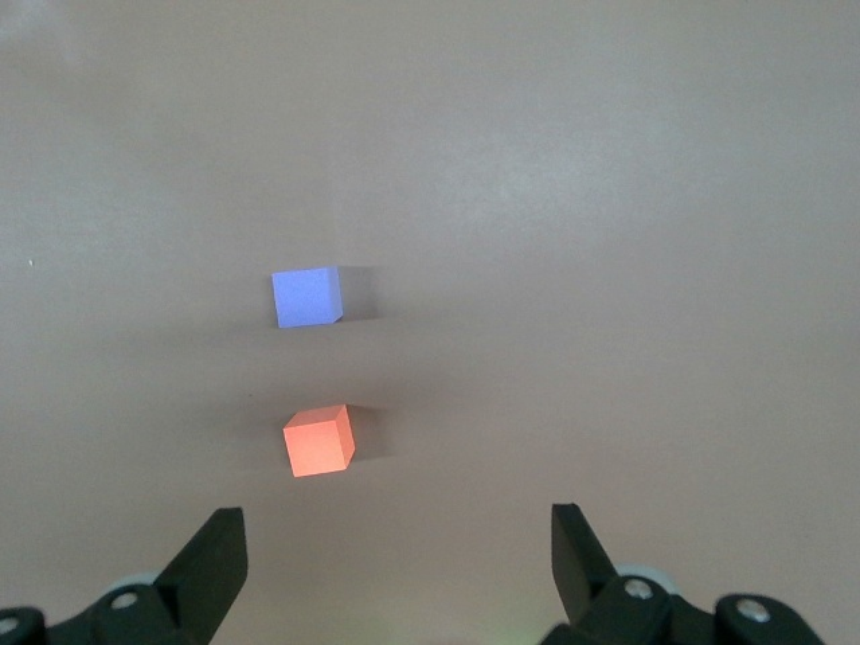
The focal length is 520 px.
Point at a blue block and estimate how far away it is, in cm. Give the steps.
Position in the image: (305, 292)
Opposite edges: (304, 269), (311, 324)
Apparent size = √((311 − 304)² + (324 − 269)²) = 55 px
Physical size ≈ 6.0 cm
Depth = focal length × physical size ÷ apparent size = 520 × 6.0 ÷ 55 = 56.7 cm
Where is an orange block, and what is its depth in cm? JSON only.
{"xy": [317, 436], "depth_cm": 59.1}
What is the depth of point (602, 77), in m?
0.568
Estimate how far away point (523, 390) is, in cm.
63.6
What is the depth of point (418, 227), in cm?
60.4
